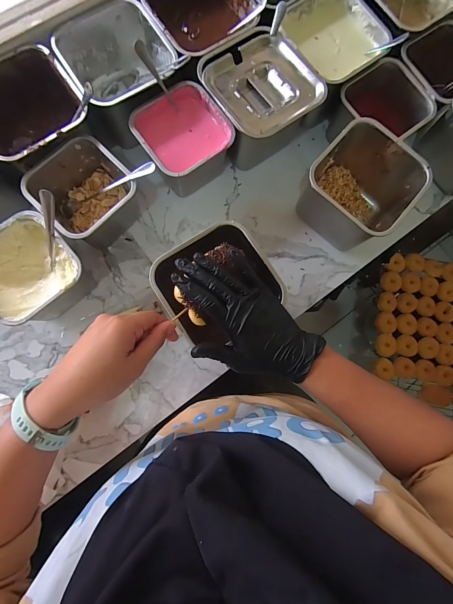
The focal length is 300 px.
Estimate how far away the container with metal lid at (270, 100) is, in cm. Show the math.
Edge pixels: (237, 42), (286, 145)
True size: about 17.5 cm
Size in pixels = sqrt((286 - 237)^2 + (145 - 42)^2) = 114 px
Distance from the camera = focal length * true size / size in pixels = 300 * 17.5 / 114 = 46.1 cm
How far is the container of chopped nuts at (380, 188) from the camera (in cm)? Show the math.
Edge pixels: (400, 140), (319, 235)
True size: about 18.9 cm
Size in pixels = sqrt((400 - 319)^2 + (235 - 140)^2) = 125 px
Distance from the camera = focal length * true size / size in pixels = 300 * 18.9 / 125 = 45.4 cm
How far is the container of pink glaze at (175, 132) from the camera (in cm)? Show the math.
Edge pixels: (159, 96), (215, 177)
True size: about 14.9 cm
Size in pixels = sqrt((215 - 159)^2 + (177 - 96)^2) = 98 px
Distance from the camera = focal length * true size / size in pixels = 300 * 14.9 / 98 = 45.6 cm
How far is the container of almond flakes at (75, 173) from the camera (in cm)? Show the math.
Edge pixels: (49, 156), (125, 231)
True size: about 15.5 cm
Size in pixels = sqrt((125 - 49)^2 + (231 - 156)^2) = 107 px
Distance from the camera = focal length * true size / size in pixels = 300 * 15.5 / 107 = 43.5 cm
